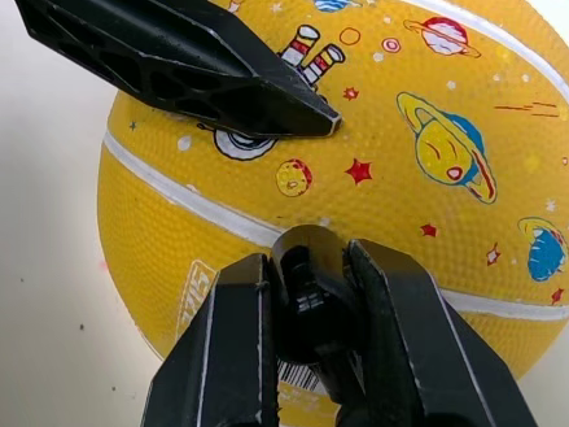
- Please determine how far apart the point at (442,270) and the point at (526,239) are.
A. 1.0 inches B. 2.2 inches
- A. 1.0 inches
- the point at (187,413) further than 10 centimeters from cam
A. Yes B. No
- B. No
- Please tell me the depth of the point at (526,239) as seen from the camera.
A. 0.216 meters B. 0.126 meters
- B. 0.126 meters
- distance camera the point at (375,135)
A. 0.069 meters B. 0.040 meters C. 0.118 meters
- C. 0.118 meters
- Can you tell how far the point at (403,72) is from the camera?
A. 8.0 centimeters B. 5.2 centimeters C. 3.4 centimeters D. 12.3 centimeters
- D. 12.3 centimeters
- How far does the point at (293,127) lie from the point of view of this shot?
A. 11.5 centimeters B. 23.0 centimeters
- A. 11.5 centimeters
